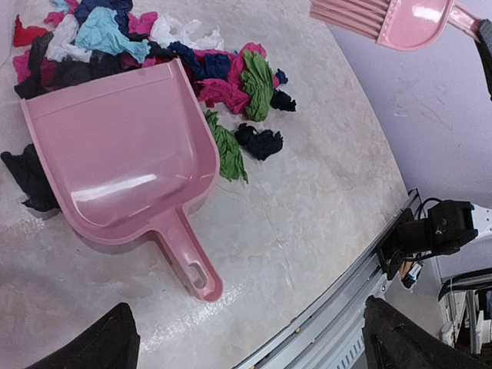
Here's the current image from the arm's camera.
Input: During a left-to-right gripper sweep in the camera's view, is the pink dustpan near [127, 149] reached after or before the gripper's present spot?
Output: Before
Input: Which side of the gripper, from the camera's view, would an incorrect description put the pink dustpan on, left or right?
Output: Right
